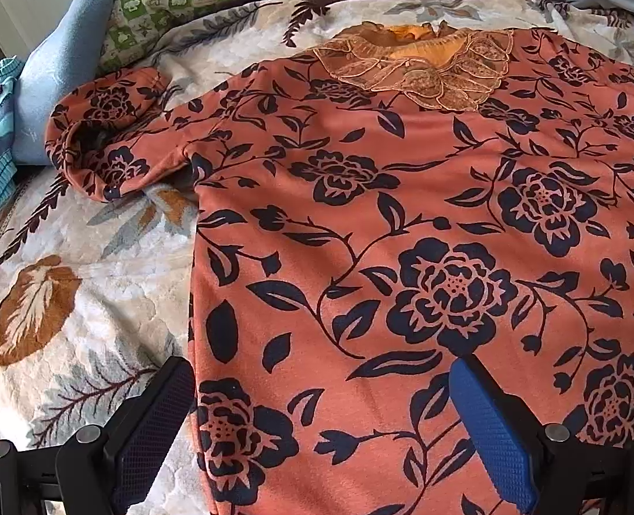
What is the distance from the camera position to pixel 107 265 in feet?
0.91

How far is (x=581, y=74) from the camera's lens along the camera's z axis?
0.34m

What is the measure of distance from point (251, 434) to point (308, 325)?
0.07m

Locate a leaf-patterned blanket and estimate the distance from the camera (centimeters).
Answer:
(84, 270), 27.8 centimeters

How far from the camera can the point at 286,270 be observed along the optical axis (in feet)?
0.73

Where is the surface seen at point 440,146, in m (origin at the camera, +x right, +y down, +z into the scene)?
(0.106, -0.095, 0.286)

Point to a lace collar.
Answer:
[415, 66]

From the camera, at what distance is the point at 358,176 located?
0.27m

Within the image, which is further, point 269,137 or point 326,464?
point 269,137

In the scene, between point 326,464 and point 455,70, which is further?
point 455,70

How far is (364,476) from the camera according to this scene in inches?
6.70

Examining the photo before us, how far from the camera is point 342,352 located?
20.2cm

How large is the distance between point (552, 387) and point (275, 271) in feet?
0.62

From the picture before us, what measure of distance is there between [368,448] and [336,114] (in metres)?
0.28

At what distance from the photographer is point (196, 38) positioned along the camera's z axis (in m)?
0.49

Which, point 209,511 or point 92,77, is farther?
point 92,77

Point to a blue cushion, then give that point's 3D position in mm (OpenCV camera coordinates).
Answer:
[66, 60], at (-385, -302, 390)

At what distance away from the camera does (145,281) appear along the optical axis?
0.869ft

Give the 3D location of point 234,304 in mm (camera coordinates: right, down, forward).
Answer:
(-50, 28, 213)

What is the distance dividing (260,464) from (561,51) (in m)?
0.60
